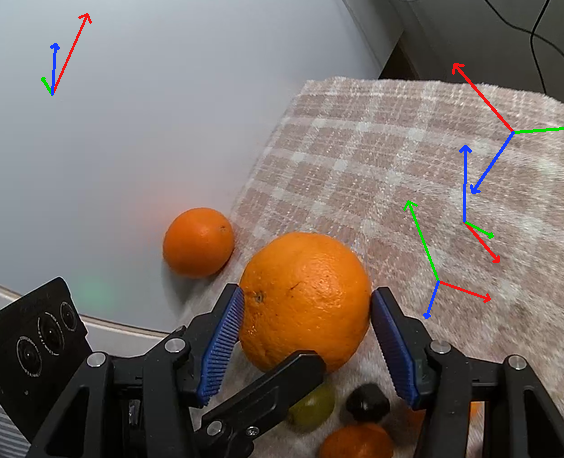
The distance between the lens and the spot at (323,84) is 261 millimeters.
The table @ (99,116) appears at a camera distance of 197 millimeters.
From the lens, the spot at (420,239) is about 151 millimeters away.
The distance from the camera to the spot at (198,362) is 76 millimeters.
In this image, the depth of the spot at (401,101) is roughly 189 millimeters.
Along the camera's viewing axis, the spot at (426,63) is 428 millimeters out.
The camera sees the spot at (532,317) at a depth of 92 millimeters.
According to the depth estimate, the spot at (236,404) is 89 millimeters from the camera.
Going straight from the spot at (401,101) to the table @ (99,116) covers 260 millimeters.
